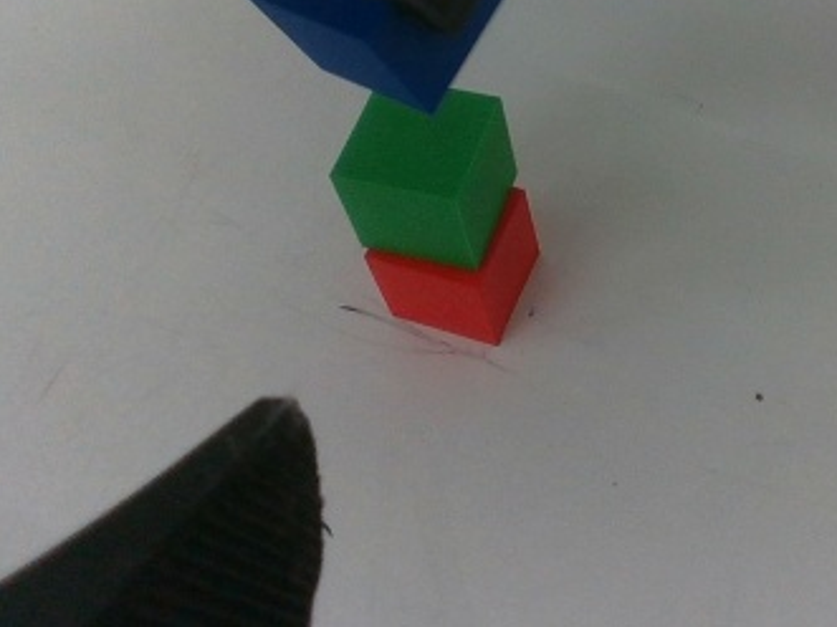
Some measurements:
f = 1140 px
Sideways, where's the red cube at (x=456, y=299) compared to the fingertips? Reply in plain English.
Answer:
Looks like 0.065 meters to the left.
Report the distance the green cube at (x=421, y=175) lies ahead of the fingertips along the gripper's heading. Reply in plain English.
Answer:
Looks like 0.282 meters.
The green cube at (x=421, y=175), relative to the gripper: left side or right side? Reply in plain English.
Answer:
Confirmed: left.
How far away does the red cube at (x=456, y=299) sit from the point where this was shot? Reply in plain English.
Answer:
I'd estimate 0.457 meters.
